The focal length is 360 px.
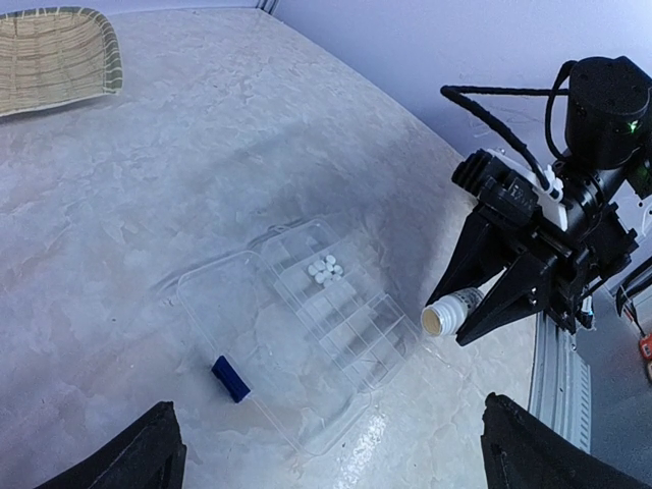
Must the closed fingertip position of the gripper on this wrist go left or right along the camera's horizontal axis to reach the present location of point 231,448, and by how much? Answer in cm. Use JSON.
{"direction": "left", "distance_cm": 5.3}

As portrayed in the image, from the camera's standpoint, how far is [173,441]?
8.9cm

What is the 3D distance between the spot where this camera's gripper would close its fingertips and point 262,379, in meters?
0.119

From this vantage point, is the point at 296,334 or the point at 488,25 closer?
the point at 296,334

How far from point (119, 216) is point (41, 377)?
121 millimetres

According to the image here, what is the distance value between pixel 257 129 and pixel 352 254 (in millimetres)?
163

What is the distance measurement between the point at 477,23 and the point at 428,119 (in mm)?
221

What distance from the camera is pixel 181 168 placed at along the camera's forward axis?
0.893ft

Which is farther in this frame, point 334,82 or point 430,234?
point 334,82

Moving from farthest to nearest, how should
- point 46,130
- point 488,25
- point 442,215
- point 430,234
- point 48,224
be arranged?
1. point 488,25
2. point 442,215
3. point 430,234
4. point 46,130
5. point 48,224

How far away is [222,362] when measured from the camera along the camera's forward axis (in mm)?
188

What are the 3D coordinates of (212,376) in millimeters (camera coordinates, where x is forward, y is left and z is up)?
(189, 65, -75)

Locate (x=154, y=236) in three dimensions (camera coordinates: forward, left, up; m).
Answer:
(0.224, 0.116, 0.006)

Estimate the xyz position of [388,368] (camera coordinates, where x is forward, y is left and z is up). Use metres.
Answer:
(0.250, -0.045, -0.090)

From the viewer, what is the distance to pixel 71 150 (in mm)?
227

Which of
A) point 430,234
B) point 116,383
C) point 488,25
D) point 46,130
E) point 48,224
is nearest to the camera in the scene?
point 116,383

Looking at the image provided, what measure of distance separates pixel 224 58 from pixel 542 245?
1.412ft

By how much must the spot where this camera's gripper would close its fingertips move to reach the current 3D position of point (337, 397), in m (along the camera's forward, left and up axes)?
(0.123, -0.006, -0.047)

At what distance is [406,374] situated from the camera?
0.254m

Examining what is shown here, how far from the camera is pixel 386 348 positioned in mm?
260

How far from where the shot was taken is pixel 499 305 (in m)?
0.216

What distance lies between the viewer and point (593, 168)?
20.8 cm

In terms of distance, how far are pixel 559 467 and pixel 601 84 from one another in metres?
0.219

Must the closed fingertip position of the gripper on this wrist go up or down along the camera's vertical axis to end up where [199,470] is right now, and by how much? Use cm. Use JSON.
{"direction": "down", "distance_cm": 6.5}

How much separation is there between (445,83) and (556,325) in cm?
47.9

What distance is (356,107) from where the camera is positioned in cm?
50.1
